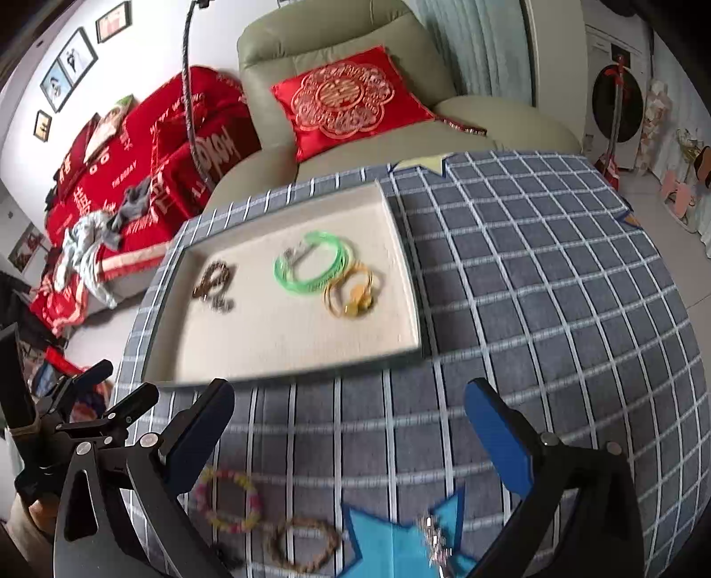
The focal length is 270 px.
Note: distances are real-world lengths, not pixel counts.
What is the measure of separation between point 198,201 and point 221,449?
0.815m

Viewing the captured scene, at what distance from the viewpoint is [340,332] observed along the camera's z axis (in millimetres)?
233

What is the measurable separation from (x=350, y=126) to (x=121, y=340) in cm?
168.1

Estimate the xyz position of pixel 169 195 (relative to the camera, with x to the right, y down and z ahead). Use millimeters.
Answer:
(-592, -357, 715)

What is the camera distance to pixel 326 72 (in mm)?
633

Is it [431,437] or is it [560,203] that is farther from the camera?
[560,203]

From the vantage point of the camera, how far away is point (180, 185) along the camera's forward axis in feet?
2.289

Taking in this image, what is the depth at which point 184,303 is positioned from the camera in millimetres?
322

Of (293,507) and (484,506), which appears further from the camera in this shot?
(293,507)

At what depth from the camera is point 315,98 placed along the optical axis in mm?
646

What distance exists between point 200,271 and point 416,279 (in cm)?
29.6

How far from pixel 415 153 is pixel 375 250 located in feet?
1.286

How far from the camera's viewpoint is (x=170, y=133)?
719 mm

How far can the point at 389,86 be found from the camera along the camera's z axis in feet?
2.017

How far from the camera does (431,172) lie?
328mm

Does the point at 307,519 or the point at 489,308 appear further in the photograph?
the point at 489,308

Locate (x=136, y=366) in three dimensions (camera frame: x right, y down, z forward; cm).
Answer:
(-30.3, 9.0, 29.8)

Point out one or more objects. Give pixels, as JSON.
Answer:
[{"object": "blue star marker", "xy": [387, 549]}]
